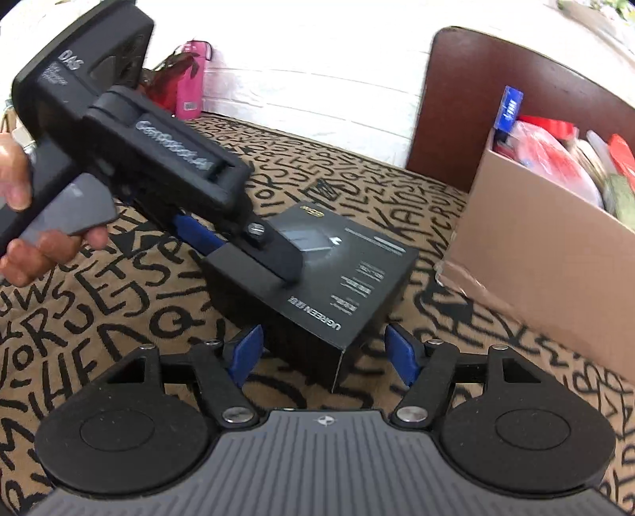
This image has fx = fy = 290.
How far is the white wall near (317, 79) from the cardboard box near (535, 254)?
a) 34.7 inches
b) 18.7 inches

b)

What distance separates the white wall near (317, 79) from the camera?
a) 69.8 inches
b) 134.5 inches
c) 18.8 inches
d) 36.2 inches

c)

Compute the depth of the cardboard box near (535, 254) in camera coordinates.
a) 3.8 inches
b) 21.7 inches
c) 6.8 inches
d) 12.2 inches

c)

Quick one: depth of the surface at (256, 254)?
a) 2.8 inches
b) 1.5 inches
c) 5.4 inches

c)

Work out how far the pink bottle near (192, 83) is from the camera's viewpoint.
a) 21.5 inches
b) 35.8 inches

a)

Figure out whether the surface at (426, 230) or the surface at (433, 130) is nearer the camera.
a) the surface at (426, 230)
b) the surface at (433, 130)

a)

Give the depth of the surface at (476, 392) relative to the camera.
a) 2.5 inches
b) 8.8 inches
c) 5.8 inches
d) 3.8 inches

c)

